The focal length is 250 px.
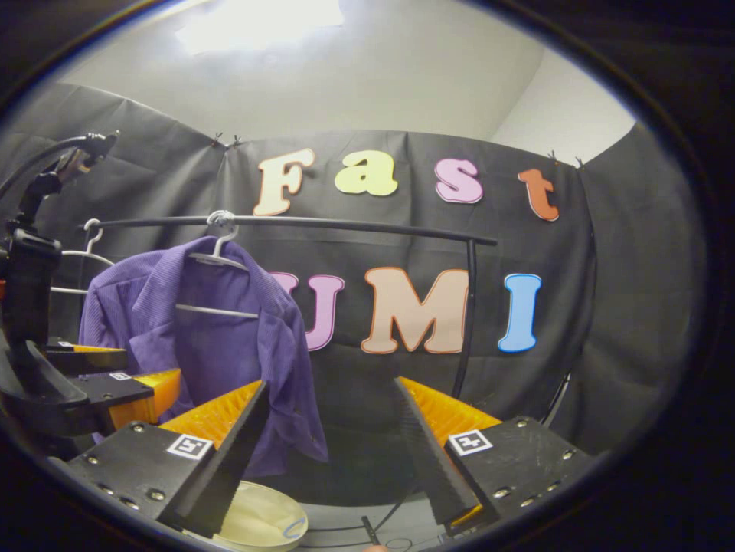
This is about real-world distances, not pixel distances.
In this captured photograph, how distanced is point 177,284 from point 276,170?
0.916 meters

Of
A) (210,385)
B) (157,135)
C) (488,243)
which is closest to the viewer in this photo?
(210,385)

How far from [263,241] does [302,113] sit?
91.8 cm

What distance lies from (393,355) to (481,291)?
0.384 metres

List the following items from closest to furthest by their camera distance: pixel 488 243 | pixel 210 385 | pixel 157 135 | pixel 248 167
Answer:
pixel 210 385 → pixel 488 243 → pixel 157 135 → pixel 248 167

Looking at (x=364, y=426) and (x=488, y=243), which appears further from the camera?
(x=364, y=426)

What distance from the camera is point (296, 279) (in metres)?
0.833

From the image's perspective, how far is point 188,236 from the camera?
2.609 ft

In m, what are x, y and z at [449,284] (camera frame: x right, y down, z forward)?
(0.264, 0.028, 0.755)

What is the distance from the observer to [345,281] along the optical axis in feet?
2.643

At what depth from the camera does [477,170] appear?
2.855ft

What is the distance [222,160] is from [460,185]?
1229mm

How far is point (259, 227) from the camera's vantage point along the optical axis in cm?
89.4

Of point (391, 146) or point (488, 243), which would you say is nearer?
point (488, 243)

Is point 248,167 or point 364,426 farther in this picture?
point 248,167

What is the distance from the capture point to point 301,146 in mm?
992

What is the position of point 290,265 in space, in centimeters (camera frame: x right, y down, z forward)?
(-27.5, -4.3, 84.5)

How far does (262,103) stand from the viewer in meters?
0.971

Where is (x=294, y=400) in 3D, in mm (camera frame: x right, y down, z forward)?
(-124, 257, 375)

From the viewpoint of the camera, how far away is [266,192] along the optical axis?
937 mm

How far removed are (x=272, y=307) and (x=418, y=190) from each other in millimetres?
736

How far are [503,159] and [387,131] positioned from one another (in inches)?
22.07

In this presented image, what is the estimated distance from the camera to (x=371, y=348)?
2.501 ft
